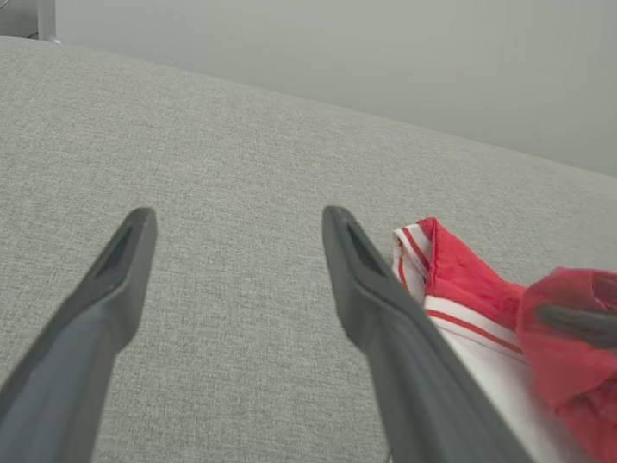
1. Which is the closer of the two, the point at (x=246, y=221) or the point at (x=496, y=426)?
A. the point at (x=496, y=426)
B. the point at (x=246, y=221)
A
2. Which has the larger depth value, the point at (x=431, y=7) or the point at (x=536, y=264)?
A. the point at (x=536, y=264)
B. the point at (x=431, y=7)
B
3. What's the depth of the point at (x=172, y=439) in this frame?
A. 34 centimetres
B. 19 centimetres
B
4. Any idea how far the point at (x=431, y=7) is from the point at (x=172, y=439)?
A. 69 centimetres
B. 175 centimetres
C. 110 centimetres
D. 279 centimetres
A
